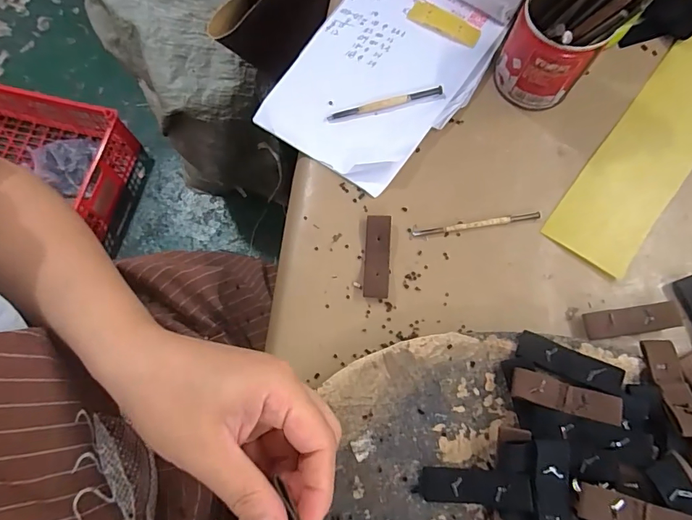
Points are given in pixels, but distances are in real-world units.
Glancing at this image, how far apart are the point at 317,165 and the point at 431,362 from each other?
17.7 centimetres

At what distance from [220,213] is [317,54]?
0.793 m

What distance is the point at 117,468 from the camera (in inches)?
9.89

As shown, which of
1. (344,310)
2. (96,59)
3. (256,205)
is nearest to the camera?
(344,310)

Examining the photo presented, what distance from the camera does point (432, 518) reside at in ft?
0.907

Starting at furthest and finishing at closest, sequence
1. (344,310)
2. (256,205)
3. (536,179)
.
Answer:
(256,205) > (536,179) > (344,310)

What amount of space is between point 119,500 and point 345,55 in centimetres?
36.6

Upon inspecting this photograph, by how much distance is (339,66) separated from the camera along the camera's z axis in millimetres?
382

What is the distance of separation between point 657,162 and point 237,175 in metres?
0.763

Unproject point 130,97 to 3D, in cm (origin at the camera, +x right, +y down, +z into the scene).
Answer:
(-60.8, -45.8, 121.7)

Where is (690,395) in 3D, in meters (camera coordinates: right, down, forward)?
(0.216, 0.086, 0.289)

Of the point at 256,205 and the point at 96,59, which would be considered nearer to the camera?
the point at 256,205

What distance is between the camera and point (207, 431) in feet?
0.637

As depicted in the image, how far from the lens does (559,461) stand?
26.1 centimetres

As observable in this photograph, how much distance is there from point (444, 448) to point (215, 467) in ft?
0.517

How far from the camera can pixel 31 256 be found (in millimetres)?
242

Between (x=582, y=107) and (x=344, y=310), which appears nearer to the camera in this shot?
(x=344, y=310)

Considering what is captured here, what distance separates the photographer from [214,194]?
112.0cm

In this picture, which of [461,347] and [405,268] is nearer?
[461,347]

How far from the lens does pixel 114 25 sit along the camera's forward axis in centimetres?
79.5

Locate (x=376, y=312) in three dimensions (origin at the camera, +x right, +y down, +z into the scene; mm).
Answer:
(22, 39, 326)

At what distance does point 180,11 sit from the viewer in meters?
0.770

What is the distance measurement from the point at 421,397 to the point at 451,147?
7.88 inches
